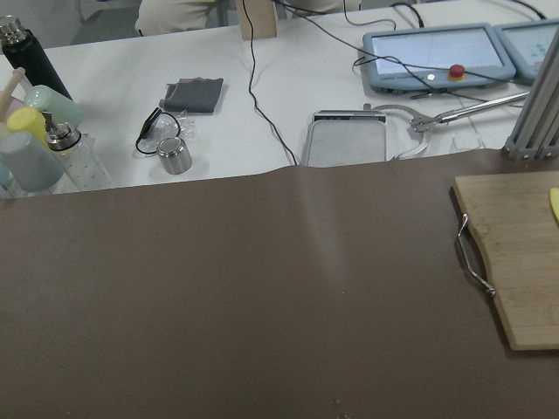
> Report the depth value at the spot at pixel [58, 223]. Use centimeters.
I'd estimate 60.7 centimeters.
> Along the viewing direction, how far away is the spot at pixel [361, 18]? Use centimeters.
It's roughly 109.3 centimeters from the lens.
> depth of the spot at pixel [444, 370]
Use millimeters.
425 millimeters or so.
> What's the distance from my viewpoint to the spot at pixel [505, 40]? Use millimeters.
Roughly 903 millimeters from the viewpoint.
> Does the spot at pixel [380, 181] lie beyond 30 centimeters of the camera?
yes
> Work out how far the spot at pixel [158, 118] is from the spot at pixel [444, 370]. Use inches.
That's roughly 28.9 inches.
